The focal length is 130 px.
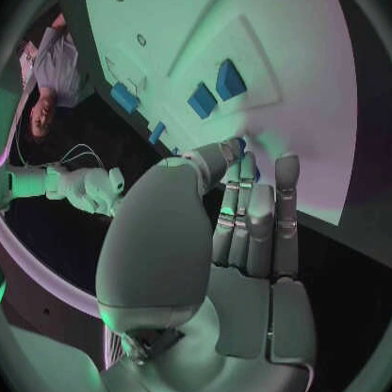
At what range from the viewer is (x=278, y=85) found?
2.60 inches

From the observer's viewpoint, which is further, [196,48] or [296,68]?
[196,48]

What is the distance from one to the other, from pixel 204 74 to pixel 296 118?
0.083 m

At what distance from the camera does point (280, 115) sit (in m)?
0.083

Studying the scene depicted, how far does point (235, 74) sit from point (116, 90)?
0.267m

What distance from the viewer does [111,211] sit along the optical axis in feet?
1.128

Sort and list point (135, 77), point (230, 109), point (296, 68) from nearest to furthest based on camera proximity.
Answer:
point (296, 68)
point (230, 109)
point (135, 77)

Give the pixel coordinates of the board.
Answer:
(285, 60)

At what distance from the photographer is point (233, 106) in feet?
0.337

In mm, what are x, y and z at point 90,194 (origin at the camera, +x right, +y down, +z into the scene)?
(-316, -2, 312)

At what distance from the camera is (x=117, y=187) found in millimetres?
327

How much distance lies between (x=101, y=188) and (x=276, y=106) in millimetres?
416

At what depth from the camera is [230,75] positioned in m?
0.072

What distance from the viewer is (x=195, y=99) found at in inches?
4.01

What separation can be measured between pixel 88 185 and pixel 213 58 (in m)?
0.409

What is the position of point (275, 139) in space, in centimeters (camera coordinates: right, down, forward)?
(7.8, -4.5, 10.6)

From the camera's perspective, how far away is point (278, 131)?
0.318 ft

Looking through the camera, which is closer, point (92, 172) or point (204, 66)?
point (204, 66)
